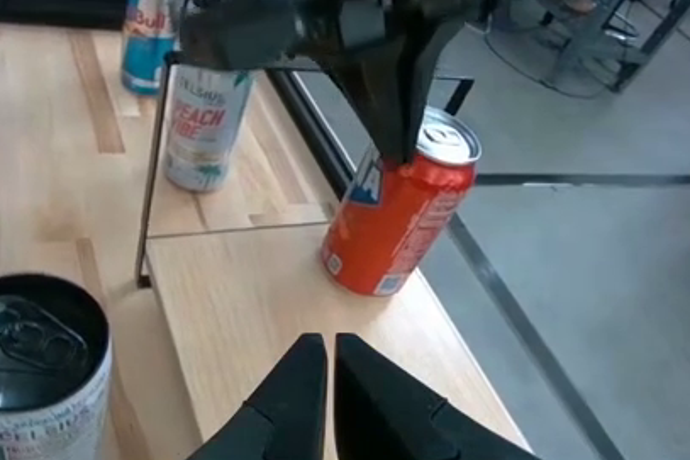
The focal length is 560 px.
(1) Turn the image a quarter turn anticlockwise: which of the red can @ (395, 207) or the black can @ (22, 382) is then nearer the left-hand edge?
Solution: the red can
(2) If a scanner bar swept this photo starting at its right side, which would it pass over sooner, the red can @ (395, 207) or the black can @ (22, 382)?
Solution: the red can
(3) Suppose a camera move to centre the black can @ (22, 382) is too large. Which side of centre will the black can @ (22, 382) end up on, left or right?
Solution: right
(4) If grasping right here misses the red can @ (395, 207), should the retry be further to the right or left in the camera view?
Solution: right
